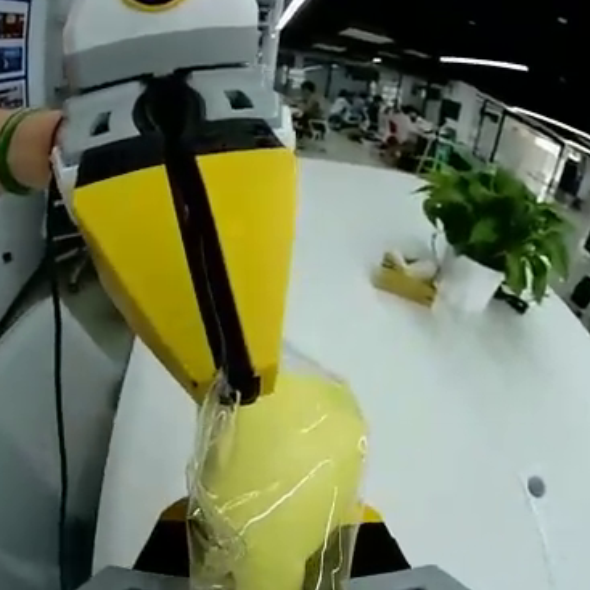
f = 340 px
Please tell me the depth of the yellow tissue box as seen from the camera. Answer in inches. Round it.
26 in.
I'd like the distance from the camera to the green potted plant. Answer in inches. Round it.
20 in.
